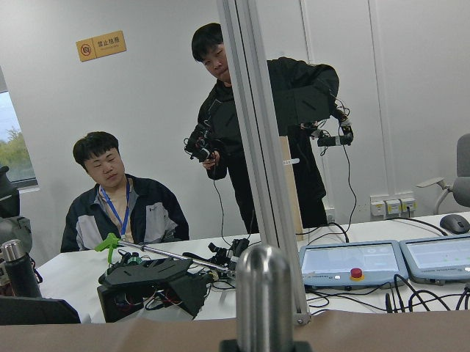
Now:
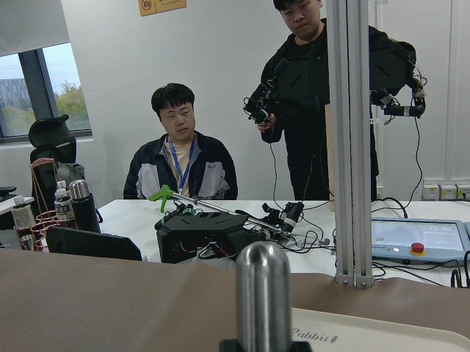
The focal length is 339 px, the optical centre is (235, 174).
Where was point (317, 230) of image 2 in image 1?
hidden
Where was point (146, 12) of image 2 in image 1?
[86, 57]
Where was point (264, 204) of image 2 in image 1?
[211, 244]
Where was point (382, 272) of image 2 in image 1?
[326, 301]
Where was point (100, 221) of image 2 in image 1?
[40, 281]
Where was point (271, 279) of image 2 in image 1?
moved
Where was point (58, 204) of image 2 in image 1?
out of view
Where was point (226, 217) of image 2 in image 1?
[170, 263]
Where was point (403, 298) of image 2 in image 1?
[337, 331]
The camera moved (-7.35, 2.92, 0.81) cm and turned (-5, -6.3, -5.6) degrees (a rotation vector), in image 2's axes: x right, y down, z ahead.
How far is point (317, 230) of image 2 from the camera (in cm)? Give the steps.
Match in image 1: hidden, so can't triangulate
Depth by eye ~ 112.8 cm
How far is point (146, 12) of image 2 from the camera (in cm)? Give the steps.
Match in image 1: (86, 57)
Lens distortion: small
With the camera's turn undone = (86, 57) rotated by (5, 6.3, 5.6) degrees = (137, 16)
Shift in x = 137 - 146 = -9 px, too small to triangulate
Depth by eye ~ 266.6 cm
